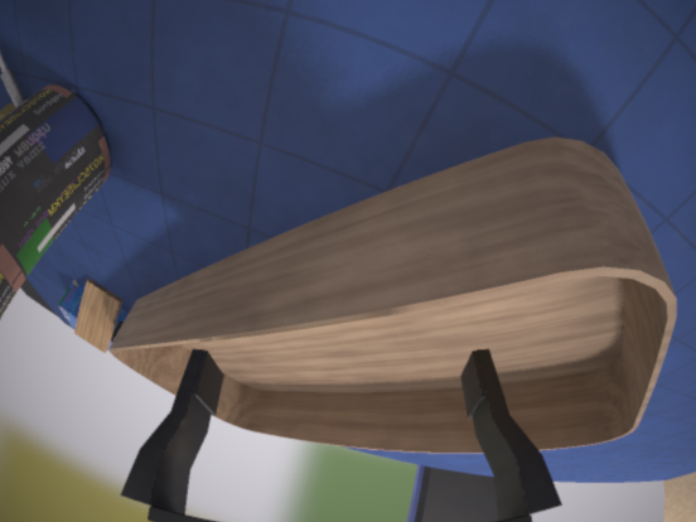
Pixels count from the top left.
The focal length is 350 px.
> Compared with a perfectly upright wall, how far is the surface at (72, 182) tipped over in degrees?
0
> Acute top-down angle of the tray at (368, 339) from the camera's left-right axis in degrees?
36
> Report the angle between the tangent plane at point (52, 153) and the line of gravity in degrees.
0
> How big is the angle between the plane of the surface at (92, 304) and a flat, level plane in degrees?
40
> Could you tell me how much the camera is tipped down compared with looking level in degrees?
38
